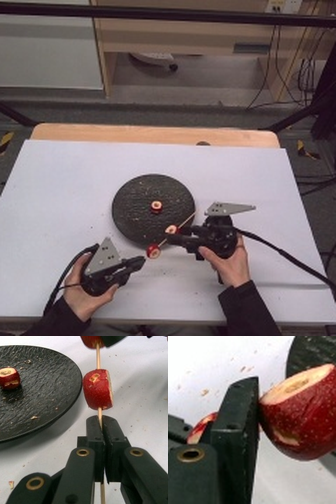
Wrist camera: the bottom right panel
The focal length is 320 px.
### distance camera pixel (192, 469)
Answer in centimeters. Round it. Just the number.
6

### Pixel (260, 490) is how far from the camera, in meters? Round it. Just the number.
0.21

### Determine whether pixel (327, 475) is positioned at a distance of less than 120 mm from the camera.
No

